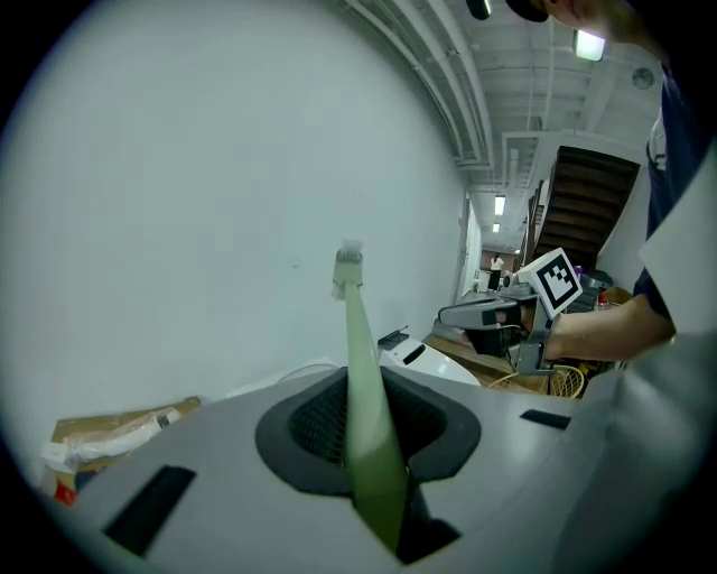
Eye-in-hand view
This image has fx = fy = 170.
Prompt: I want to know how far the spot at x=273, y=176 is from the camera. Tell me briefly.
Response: Estimated at 427 millimetres.

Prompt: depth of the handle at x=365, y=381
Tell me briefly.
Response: Around 92 millimetres.

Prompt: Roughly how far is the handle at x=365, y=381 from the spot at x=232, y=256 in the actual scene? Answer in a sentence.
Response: They're about 481 millimetres apart.

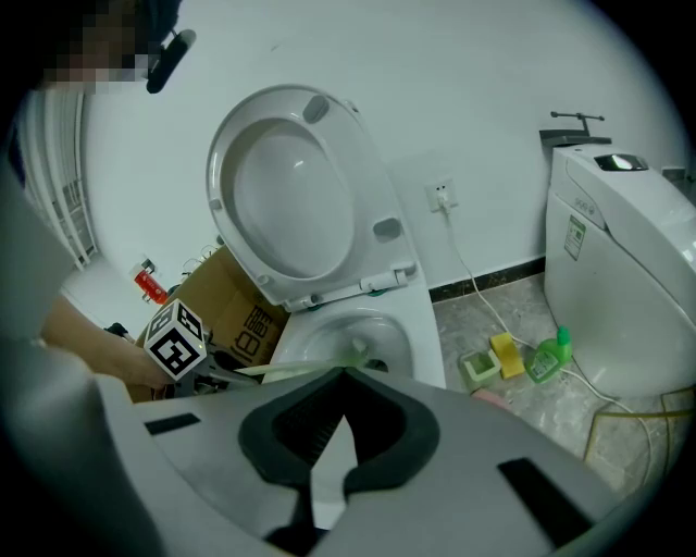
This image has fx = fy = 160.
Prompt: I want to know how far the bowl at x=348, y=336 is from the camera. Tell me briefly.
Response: Estimated at 402 millimetres.

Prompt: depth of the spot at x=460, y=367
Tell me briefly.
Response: Around 412 millimetres.

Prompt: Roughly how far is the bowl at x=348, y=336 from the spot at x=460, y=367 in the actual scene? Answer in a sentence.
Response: They're about 365 millimetres apart.

